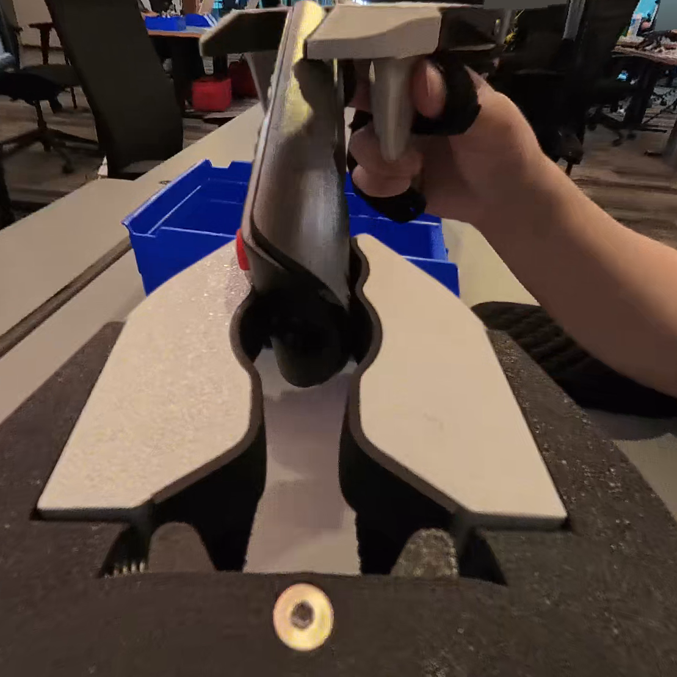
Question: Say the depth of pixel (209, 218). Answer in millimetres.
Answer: It's about 589 mm away.

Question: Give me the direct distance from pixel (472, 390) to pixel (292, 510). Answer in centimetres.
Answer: About 26 cm apart.

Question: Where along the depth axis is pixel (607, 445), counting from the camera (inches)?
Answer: 3 in or so.

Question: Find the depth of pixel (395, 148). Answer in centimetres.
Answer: Somewhere near 19 cm.

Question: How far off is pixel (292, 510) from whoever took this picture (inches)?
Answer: 13 in.

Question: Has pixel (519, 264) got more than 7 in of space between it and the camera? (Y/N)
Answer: Y.

